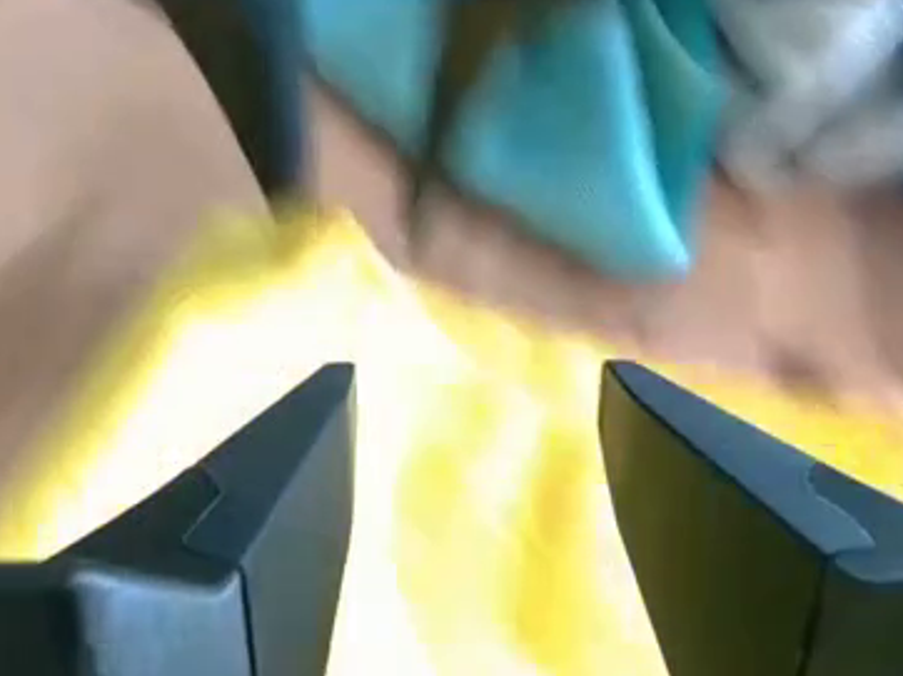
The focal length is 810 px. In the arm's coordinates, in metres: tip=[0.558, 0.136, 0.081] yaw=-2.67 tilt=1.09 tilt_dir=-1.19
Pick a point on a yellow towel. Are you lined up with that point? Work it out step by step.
Yellow towel: at (492, 614)
Spot straight below the gripper: (389, 598)
Gap right in the picture ≈ 0.023 m
Gap up in the picture ≈ -0.002 m
Picture right, in the arm's axes = (cos(yaw), sin(yaw)) = (cos(-2.67), sin(-2.67)) = (-0.891, -0.454)
Picture up, in the arm's axes = (-sin(yaw), cos(yaw)) = (0.454, -0.891)
Move = gap right × picture right + gap up × picture up = 0.023 × (-0.891, -0.454) + (-0.002) × (0.454, -0.891) = (-0.021, -0.009) m
New position = tip + move = (0.558, 0.136) + (-0.021, -0.009) = (0.537, 0.127) m
Length of the move = √((-0.021)² + (-0.009)²) = 0.023 m
Lined up (within 0.02 m)? 0.023 ≥ 0.02, so no
